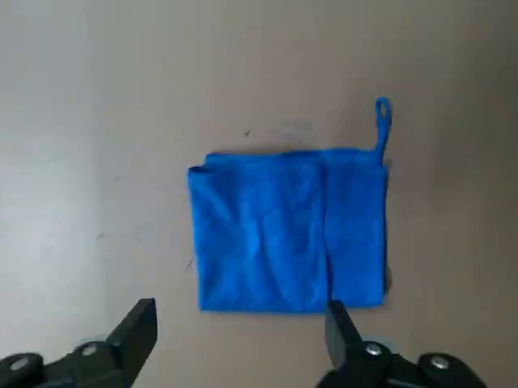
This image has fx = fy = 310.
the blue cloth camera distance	277 mm.
